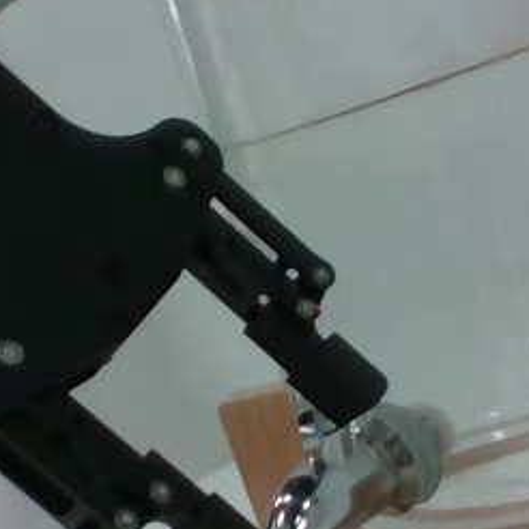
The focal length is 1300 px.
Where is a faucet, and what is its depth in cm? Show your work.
Location: (392, 467)
Edges: (313, 451), (369, 520)
Size in the image = sqrt((369 - 313)^2 + (520 - 451)^2) = 89 px
Actual size ≈ 2.6 cm
Depth = focal length * actual size / size in the image = 1300 * 2.6 / 89 = 38.0 cm
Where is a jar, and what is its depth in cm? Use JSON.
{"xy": [435, 16], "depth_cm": 35.4}
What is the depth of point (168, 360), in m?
0.97
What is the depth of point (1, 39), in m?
1.00
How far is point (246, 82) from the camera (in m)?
0.38
